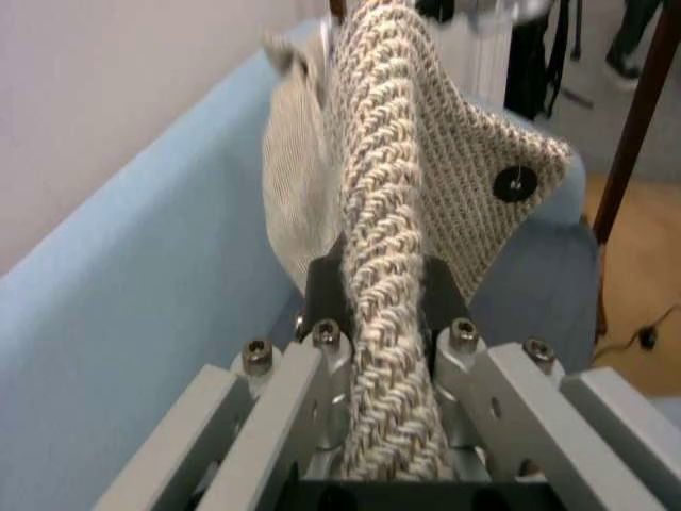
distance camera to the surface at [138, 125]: 0.68 m
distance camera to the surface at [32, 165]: 0.55 m
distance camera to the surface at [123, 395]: 0.58 m
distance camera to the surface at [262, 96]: 0.75 m
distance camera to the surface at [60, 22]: 0.55 m
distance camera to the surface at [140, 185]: 0.59 m
